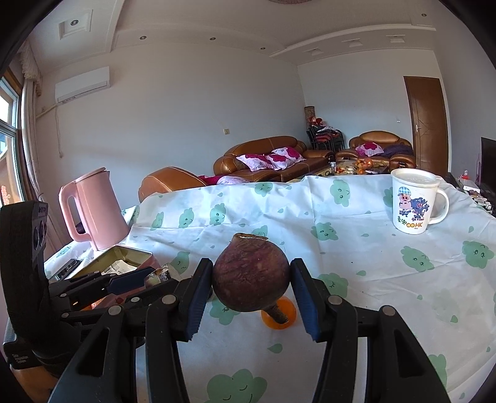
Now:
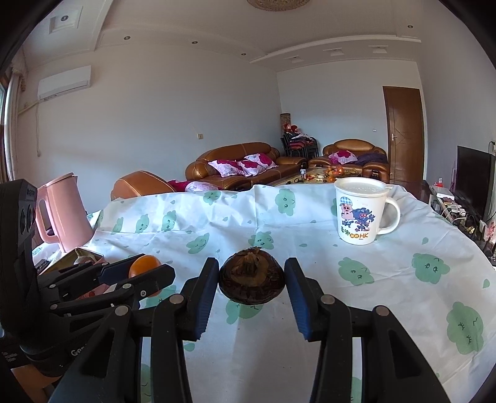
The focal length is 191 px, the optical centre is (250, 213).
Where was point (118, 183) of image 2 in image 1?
[146, 180]
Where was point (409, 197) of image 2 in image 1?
[452, 189]
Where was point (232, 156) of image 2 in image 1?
[260, 150]
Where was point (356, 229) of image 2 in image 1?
[413, 219]
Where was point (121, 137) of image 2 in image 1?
[146, 134]
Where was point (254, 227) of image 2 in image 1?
[311, 218]
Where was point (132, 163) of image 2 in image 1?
[159, 160]
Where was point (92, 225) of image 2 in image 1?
[127, 222]
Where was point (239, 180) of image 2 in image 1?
[268, 174]
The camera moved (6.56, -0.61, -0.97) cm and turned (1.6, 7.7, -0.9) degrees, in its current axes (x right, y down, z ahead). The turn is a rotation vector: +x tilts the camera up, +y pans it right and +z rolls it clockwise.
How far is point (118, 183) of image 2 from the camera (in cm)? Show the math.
Match in image 1: (146, 180)
Lens distortion: too large to triangulate
Depth: about 139.5 cm
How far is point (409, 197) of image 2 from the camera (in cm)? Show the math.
Match in image 1: (452, 189)
Lens distortion: too large to triangulate
Depth: about 28.3 cm
